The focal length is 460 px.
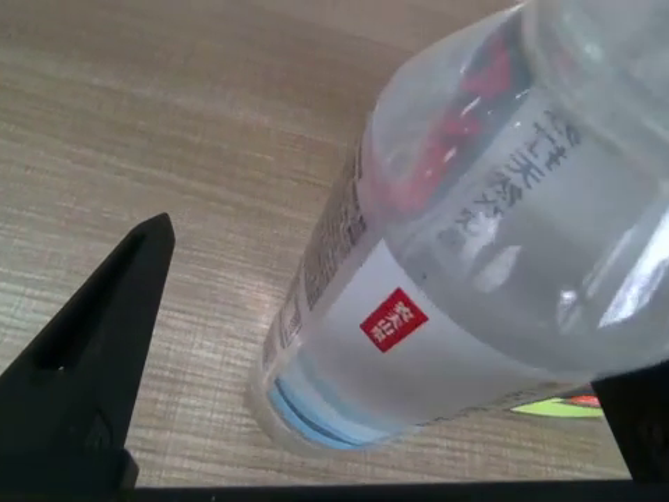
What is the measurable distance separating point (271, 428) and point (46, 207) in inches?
5.62

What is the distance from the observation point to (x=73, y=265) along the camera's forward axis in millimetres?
196

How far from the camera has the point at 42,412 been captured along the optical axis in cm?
6.7

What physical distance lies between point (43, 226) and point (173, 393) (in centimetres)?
9.6

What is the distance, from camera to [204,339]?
19.8 centimetres

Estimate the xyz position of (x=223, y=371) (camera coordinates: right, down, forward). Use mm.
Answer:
(-48, 52, 195)

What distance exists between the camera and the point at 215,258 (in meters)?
0.215

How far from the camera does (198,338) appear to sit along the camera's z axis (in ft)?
0.649

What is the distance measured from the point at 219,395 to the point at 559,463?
6.43 inches

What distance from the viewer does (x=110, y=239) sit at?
0.676 ft

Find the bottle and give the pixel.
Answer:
[468, 239]

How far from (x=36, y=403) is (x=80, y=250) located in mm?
150

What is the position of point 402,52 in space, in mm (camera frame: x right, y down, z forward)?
(46, -136, 312)

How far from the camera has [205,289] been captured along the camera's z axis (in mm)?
208

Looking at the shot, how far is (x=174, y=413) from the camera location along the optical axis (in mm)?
181
